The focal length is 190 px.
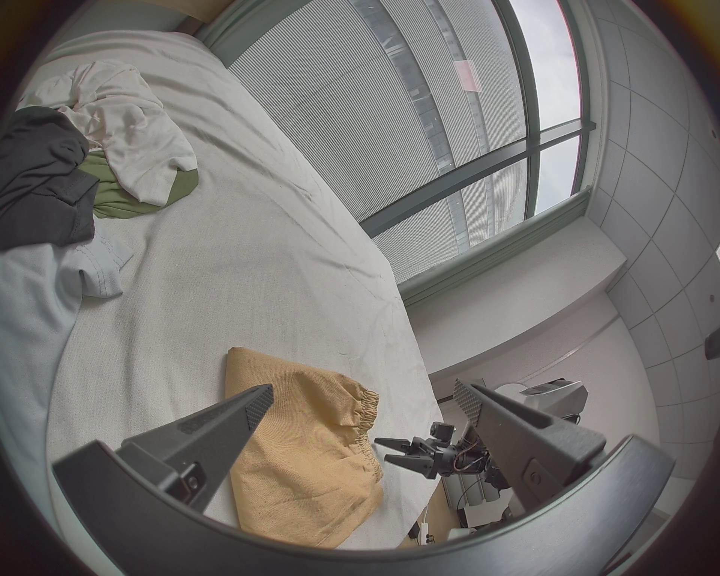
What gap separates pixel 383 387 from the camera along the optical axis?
0.481 m

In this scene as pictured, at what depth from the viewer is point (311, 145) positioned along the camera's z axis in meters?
0.937

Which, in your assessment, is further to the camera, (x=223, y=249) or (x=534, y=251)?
(x=534, y=251)

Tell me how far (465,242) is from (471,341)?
963mm

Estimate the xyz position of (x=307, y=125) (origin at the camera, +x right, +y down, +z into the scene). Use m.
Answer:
(-0.282, -0.885, 0.846)

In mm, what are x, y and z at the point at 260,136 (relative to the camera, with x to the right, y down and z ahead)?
(-321, -491, 486)

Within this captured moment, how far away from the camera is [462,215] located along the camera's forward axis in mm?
1425

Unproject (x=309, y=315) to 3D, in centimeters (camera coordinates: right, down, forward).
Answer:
(-9.6, 5.2, 36.3)

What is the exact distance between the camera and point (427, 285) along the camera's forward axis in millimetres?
1859

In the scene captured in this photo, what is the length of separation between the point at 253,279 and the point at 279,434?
0.703 feet

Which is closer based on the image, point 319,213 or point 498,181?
point 319,213

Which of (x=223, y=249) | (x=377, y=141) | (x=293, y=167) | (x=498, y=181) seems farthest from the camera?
(x=498, y=181)

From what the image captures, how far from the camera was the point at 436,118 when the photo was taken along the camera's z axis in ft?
2.994

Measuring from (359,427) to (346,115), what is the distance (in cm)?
131.0

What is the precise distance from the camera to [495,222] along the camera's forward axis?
5.018 feet

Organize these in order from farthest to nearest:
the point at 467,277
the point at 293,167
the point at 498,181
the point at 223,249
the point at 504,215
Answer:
the point at 467,277 → the point at 504,215 → the point at 498,181 → the point at 293,167 → the point at 223,249

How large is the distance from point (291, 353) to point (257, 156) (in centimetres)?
49.9

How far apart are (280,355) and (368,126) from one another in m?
1.232

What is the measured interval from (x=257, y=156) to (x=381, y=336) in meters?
0.662

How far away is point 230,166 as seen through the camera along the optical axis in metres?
0.313

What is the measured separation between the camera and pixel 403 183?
4.119ft

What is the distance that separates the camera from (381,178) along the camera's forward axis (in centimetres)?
120.1

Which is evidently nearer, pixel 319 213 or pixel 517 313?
pixel 319 213
